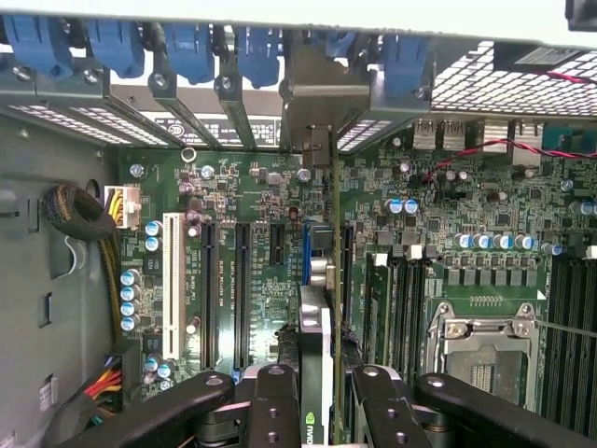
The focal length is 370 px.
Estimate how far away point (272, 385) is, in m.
0.099
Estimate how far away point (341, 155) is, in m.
0.226
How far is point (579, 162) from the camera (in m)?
0.236
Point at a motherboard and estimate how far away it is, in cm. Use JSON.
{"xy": [452, 240], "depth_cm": 23.3}
